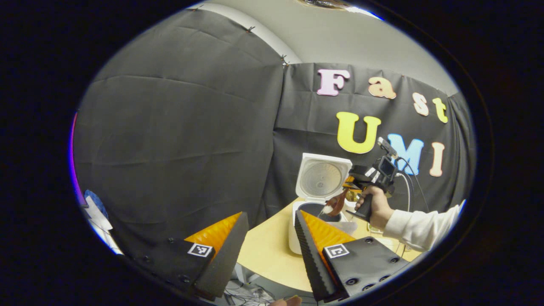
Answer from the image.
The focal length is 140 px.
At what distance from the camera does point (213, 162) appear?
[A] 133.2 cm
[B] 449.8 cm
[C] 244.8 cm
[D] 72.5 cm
[D]
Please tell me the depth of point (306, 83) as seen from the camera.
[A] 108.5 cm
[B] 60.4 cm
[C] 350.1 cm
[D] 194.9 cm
[A]
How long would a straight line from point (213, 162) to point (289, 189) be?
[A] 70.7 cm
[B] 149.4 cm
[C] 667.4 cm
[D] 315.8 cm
[A]
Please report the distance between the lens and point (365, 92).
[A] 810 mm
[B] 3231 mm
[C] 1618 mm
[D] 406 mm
[A]
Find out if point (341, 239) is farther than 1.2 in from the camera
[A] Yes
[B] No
[A]
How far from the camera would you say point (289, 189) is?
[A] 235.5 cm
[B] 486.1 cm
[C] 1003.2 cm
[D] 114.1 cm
[D]
